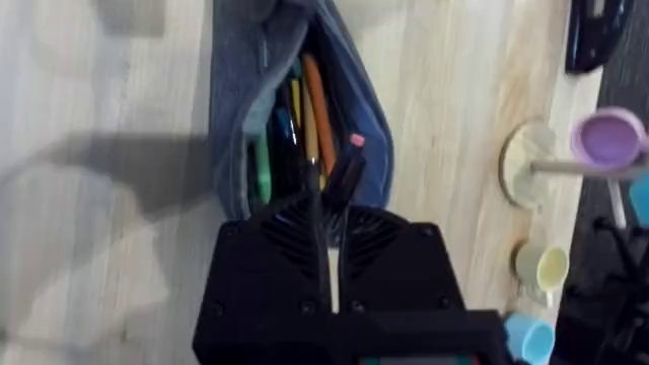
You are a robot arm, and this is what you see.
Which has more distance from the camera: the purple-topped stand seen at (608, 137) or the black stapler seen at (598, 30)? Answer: Measured from the camera, the farther of the black stapler seen at (598, 30) and the purple-topped stand seen at (608, 137) is the black stapler.
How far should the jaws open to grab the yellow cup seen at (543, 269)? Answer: The real width of the yellow cup seen at (543, 269) is roughly 0.063 meters.
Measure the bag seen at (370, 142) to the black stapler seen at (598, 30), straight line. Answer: The direct distance between the bag seen at (370, 142) and the black stapler seen at (598, 30) works out to 0.360 meters.
